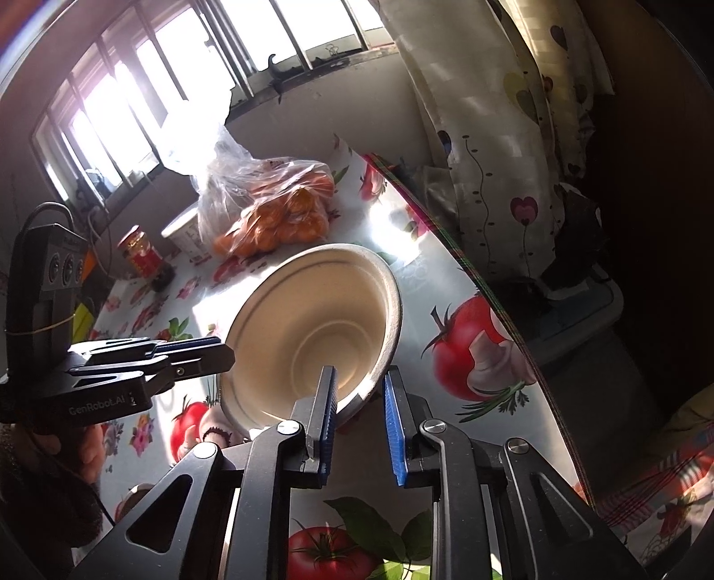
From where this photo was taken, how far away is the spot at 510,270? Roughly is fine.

It's 37cm away.

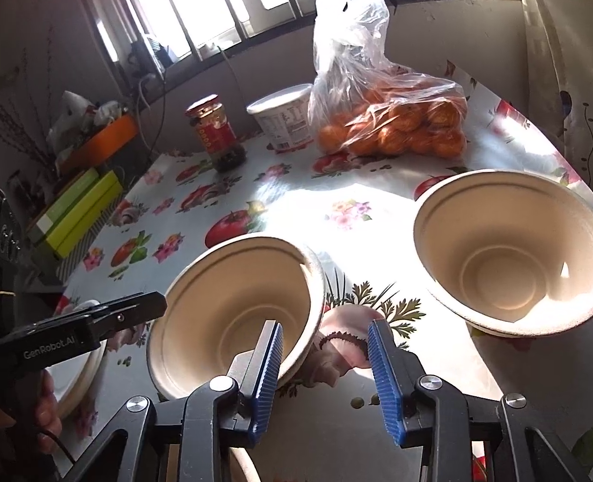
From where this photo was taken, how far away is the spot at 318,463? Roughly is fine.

It's 12cm away.

